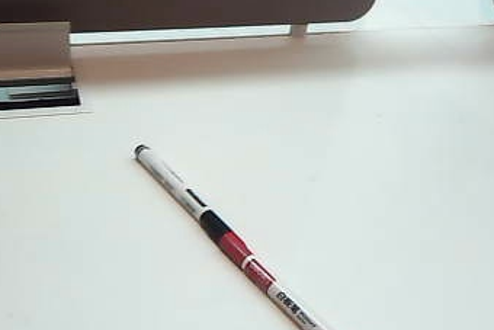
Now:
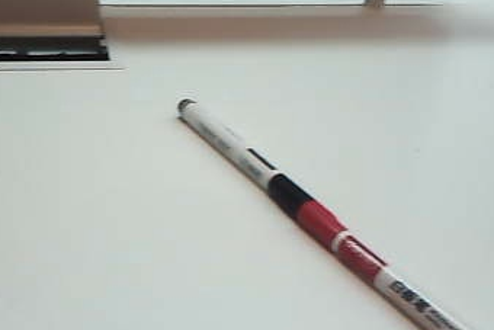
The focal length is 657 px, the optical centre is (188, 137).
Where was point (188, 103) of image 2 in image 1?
[142, 149]
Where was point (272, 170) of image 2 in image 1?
[203, 207]
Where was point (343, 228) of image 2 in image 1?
[250, 253]
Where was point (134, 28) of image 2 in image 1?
[99, 68]
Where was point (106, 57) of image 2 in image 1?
[77, 101]
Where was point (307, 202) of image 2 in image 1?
[226, 233]
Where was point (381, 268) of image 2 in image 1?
[272, 282]
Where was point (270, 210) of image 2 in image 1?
[201, 238]
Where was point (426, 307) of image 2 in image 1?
[297, 310]
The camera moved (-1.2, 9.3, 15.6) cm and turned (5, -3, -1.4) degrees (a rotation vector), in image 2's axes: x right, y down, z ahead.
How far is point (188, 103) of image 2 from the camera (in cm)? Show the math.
Match in image 1: (142, 149)
Lens distortion: small
With the camera's turn undone = (142, 149) rotated by (-5, 3, 1.4) degrees = (175, 206)
Parallax in y = 206 − 103 = 103 px
Pixels from centre = 206 − 137 = 69 px
Depth = (focal length × move down − pixels from centre × move ahead) / parallax = (657 × 9.3 − 69 × 15.6) / 103 = (6110.1 − 1076.4) / 103 = 5033.7 / 103 = 48.9 cm
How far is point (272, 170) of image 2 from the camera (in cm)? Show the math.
Match in image 1: (203, 207)
Lens distortion: small
With the camera's turn undone = (203, 207) rotated by (-5, 3, 1.4) degrees = (235, 267)
Parallax in y = 267 − 170 = 97 px
Pixels from centre = 267 − 137 = 130 px
Depth = (focal length × move down − pixels from centre × move ahead) / parallax = (657 × 9.3 − 130 × 15.6) / 97 = (6110.1 − 2028) / 97 = 4082.1 / 97 = 42.1 cm
